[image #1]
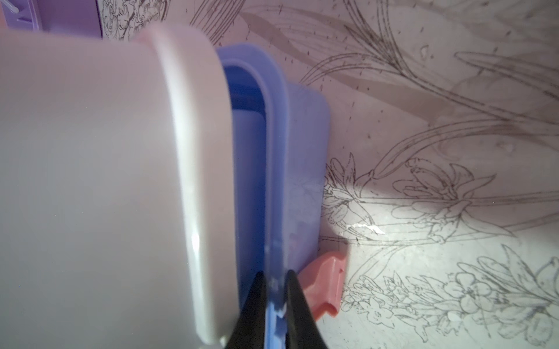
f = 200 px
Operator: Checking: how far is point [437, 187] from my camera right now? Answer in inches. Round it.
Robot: approximately 4 inches
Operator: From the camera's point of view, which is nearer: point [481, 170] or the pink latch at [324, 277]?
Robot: point [481, 170]
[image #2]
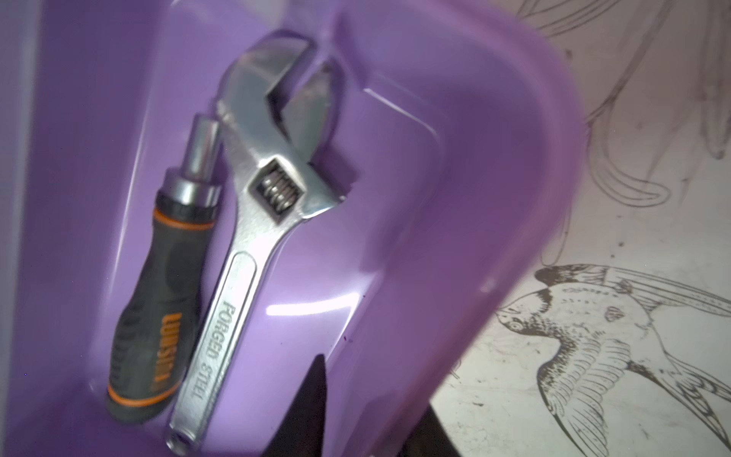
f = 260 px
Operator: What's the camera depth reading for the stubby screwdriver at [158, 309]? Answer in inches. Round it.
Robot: approximately 4 inches
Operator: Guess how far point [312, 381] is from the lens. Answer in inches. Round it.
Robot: approximately 3 inches
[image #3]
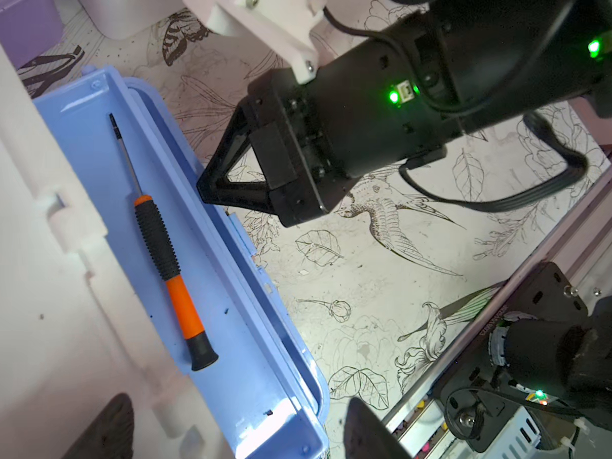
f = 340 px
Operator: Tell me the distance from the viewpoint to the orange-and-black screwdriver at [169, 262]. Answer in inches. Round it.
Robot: approximately 10 inches
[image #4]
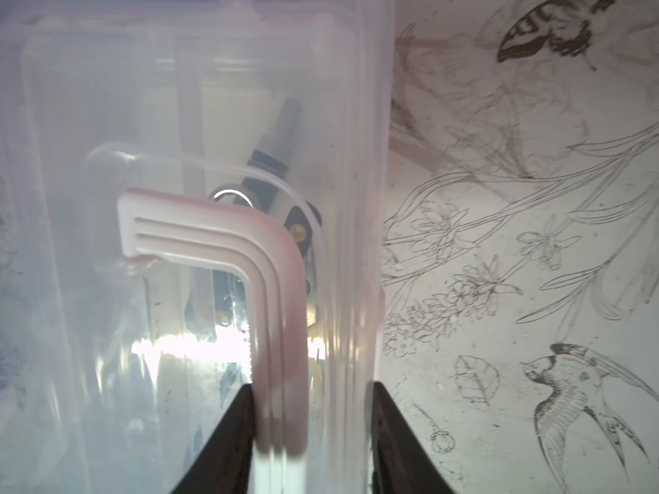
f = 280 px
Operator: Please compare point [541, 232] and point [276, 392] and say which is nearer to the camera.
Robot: point [276, 392]
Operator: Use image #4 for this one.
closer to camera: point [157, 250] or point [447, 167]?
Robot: point [157, 250]
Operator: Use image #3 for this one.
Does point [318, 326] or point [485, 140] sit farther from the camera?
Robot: point [485, 140]
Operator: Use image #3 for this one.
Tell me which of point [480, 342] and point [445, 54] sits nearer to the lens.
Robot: point [445, 54]
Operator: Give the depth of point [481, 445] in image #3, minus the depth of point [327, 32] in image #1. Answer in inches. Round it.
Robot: 10 inches
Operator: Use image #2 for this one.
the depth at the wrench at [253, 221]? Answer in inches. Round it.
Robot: approximately 4 inches
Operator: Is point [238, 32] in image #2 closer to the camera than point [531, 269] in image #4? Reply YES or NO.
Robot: YES
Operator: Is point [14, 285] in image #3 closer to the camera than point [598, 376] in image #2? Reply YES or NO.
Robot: YES
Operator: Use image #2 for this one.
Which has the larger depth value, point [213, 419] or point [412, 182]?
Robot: point [213, 419]
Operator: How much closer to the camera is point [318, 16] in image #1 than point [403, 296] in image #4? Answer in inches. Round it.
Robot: 4 inches
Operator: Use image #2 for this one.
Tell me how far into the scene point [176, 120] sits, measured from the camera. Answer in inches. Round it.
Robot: approximately 4 inches
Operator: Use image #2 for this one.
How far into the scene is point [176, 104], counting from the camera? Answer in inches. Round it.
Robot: approximately 4 inches
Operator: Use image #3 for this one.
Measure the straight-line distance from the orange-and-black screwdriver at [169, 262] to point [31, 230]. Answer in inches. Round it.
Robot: approximately 6 inches
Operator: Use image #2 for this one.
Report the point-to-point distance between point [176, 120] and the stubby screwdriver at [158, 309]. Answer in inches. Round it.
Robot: approximately 3 inches
